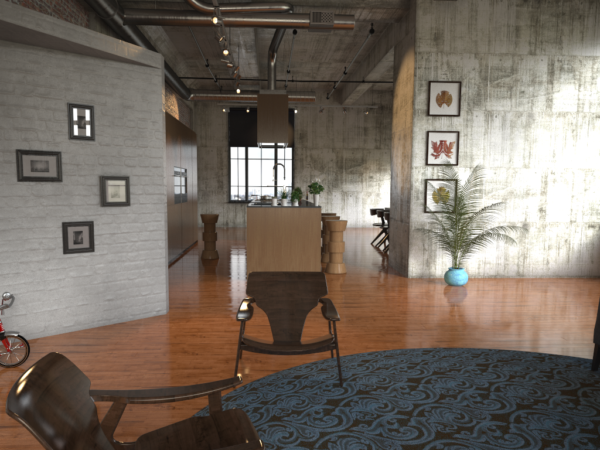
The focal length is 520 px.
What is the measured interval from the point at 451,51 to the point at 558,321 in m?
4.91

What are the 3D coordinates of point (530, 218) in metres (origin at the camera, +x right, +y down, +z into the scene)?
(4.06, -0.40, 9.14)

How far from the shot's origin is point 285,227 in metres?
8.68

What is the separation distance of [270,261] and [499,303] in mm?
3639

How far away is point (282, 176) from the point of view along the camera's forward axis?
19941mm

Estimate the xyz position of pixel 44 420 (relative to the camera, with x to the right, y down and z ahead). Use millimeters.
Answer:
(-1002, 702, 2035)

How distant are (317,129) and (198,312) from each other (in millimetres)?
14323

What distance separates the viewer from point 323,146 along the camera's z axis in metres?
19.9

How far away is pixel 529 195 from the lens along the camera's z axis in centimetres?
910

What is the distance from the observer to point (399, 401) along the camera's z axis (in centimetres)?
386

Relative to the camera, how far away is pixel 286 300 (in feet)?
15.5

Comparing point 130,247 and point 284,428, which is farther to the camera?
point 130,247

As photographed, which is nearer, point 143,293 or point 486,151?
point 143,293

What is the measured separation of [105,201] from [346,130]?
595 inches

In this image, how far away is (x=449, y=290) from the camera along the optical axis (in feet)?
26.3

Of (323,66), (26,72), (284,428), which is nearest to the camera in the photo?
(284,428)

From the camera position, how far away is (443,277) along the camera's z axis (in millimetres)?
9160

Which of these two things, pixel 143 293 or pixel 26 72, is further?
pixel 143 293

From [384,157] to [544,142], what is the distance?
1118 cm

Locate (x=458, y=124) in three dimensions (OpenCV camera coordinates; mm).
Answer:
(2713, -2007, 8889)

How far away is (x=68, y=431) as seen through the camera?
2175mm

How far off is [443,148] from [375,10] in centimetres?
272

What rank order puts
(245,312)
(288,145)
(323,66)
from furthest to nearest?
(288,145) > (323,66) > (245,312)
